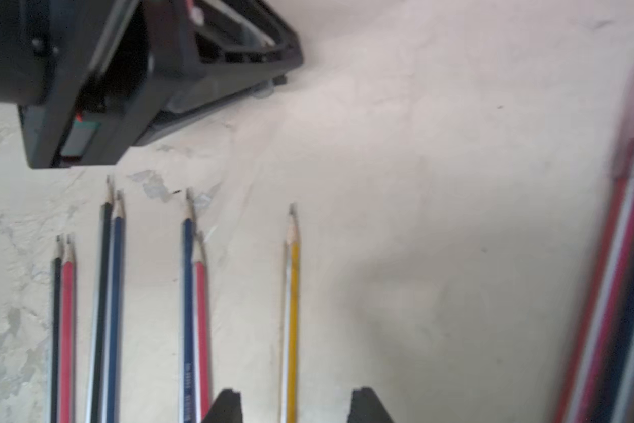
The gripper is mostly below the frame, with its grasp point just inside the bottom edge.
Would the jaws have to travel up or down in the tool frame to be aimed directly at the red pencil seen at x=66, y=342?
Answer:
down
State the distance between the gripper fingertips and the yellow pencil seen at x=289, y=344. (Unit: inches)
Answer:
2.4 in
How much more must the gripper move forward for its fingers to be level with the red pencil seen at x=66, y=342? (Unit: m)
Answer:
0.090 m
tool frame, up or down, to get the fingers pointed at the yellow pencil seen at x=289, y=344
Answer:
down
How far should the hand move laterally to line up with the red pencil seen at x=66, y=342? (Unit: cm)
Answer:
14.0 cm to the left
